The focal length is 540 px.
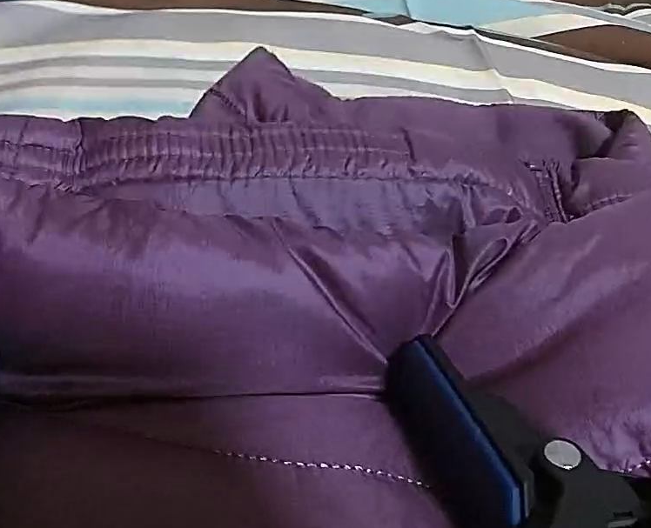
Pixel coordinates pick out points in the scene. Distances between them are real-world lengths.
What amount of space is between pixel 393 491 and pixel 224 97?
0.134 m

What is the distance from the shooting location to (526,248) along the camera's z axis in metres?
0.135

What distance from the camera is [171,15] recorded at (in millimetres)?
277

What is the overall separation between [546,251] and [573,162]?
0.231 ft

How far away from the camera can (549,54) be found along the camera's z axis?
30.8 cm

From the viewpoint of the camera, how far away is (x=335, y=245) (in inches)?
4.71

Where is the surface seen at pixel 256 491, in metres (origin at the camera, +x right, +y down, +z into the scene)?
(-0.011, 0.041, 0.090)

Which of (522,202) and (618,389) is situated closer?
(618,389)

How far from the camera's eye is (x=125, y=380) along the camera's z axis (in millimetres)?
103

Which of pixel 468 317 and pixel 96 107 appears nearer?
pixel 468 317

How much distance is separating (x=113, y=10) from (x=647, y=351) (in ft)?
1.025

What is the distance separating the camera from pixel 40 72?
22.1 cm

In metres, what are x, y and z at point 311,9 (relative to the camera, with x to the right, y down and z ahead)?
(-0.004, -0.157, 0.310)

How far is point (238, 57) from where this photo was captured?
0.812 feet

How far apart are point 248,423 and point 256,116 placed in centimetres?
10.1

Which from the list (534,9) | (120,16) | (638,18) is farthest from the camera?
(638,18)

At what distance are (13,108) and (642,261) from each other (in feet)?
0.816

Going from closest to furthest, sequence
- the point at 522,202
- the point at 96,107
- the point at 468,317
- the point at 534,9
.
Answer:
the point at 468,317
the point at 522,202
the point at 96,107
the point at 534,9

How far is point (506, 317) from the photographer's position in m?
0.124

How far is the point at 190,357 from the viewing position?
10.5cm

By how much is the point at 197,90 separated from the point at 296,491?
0.611 ft

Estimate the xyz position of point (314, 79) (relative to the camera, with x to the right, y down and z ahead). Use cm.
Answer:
(-0.3, -8.6, 24.3)

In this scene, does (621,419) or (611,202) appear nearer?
(621,419)
